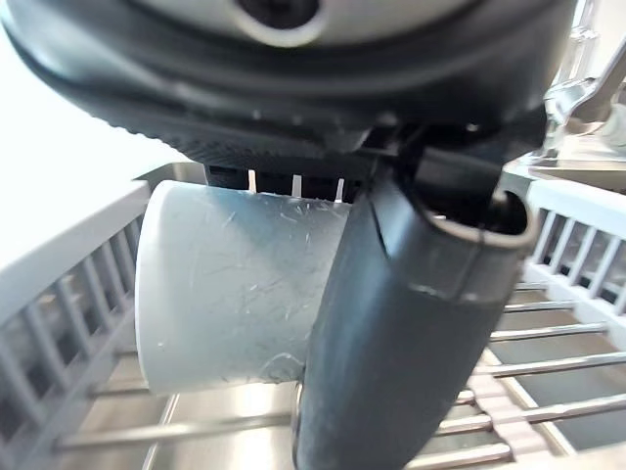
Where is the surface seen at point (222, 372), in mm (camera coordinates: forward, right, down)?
(92, -32, 39)

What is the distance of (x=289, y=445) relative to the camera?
0.133 meters

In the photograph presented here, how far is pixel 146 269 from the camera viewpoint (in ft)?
0.284

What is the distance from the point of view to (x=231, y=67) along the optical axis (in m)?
0.044

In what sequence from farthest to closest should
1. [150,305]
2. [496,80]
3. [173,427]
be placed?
1. [173,427]
2. [150,305]
3. [496,80]

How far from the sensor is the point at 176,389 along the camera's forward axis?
9.3 cm

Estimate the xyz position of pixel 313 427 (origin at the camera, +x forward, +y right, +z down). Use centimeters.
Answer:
(7.6, -0.3, 4.6)

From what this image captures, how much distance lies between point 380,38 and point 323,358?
6.2cm

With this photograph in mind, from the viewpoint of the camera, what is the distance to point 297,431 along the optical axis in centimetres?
8.4

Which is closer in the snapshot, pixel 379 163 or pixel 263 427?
pixel 379 163

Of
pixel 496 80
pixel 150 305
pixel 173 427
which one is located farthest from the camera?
pixel 173 427

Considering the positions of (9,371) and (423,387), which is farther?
(9,371)

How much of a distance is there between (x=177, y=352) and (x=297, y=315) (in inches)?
1.48

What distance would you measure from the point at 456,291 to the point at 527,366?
0.129 m

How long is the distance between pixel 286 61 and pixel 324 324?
51mm

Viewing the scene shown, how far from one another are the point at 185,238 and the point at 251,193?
0.96 inches

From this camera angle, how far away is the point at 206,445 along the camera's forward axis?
13.6 cm

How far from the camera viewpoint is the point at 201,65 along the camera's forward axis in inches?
1.73

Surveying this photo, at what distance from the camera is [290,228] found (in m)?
0.094

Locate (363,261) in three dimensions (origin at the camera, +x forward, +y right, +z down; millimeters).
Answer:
(57, 7, 3)

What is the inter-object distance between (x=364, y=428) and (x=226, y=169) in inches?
3.28

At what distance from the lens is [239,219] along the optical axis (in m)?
0.092

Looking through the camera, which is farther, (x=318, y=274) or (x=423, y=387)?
(x=318, y=274)
